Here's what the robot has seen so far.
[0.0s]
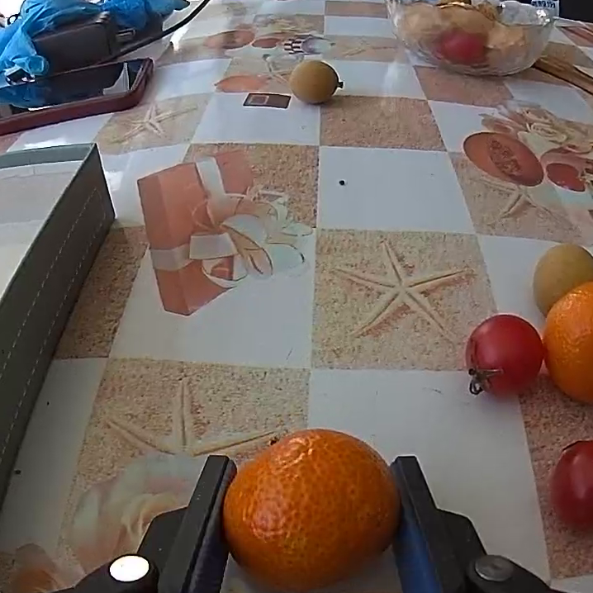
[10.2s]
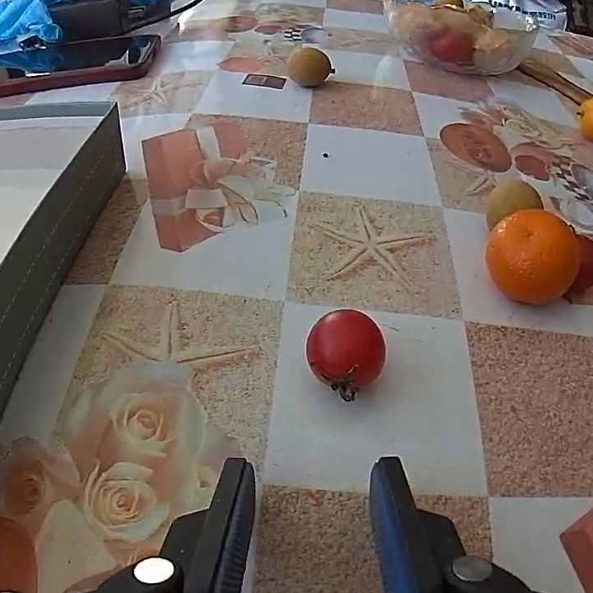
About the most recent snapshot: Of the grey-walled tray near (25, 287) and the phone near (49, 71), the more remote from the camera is the phone.
